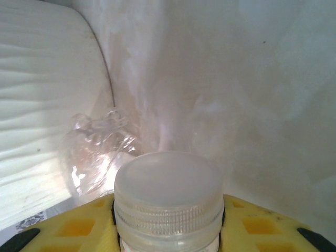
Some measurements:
What distance is the white-capped bottle at 168,197 from the camera at (mm)?
Answer:
69 mm
Which sits further from the lens, the spot at pixel 190,212 or the spot at pixel 204,25?
Answer:
The spot at pixel 204,25
Distance of the bin wall at 42,105 from the lens (mm)?
Answer:
150 mm
Is distance camera to the spot at pixel 285,80 smaller than 30 mm? Reply YES or NO.
Answer:
NO
how far away is the spot at pixel 269,164 from the camera in this shot
Give it in mm.
Answer:
90 mm
Is the gap between the camera and the spot at pixel 192,79 smaller than 200 mm? Reply YES or NO.
Answer:
YES
how far apart the bin wall at 42,105 and the white-capped bottle at 168,197
Give it in mm.
Answer:
129 mm
